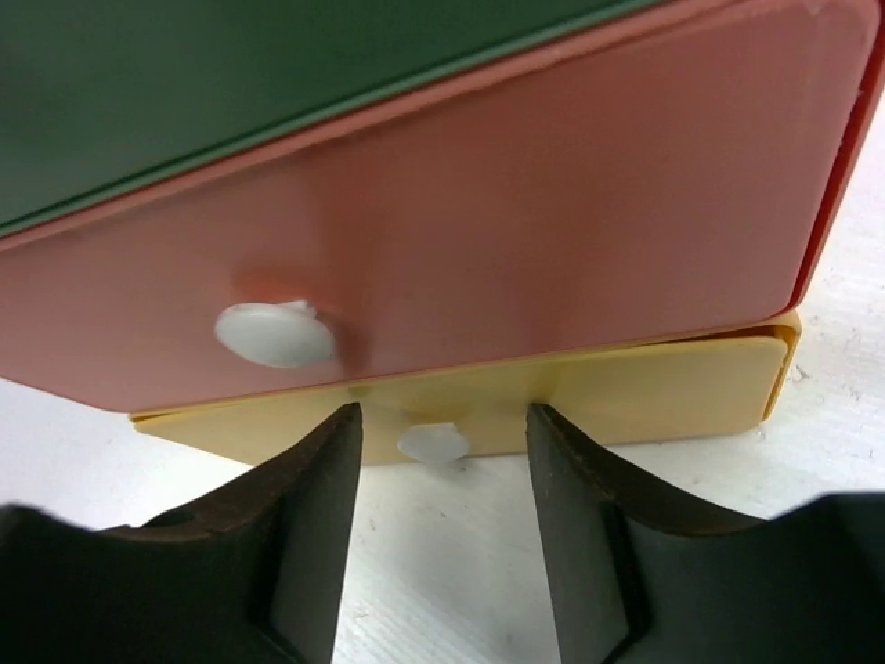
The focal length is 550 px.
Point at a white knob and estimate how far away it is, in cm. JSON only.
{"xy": [271, 335], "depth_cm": 9.8}
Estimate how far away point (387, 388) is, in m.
0.135
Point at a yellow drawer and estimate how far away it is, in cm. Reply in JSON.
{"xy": [708, 386], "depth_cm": 13.0}
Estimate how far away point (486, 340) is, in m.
0.111
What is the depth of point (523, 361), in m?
0.120
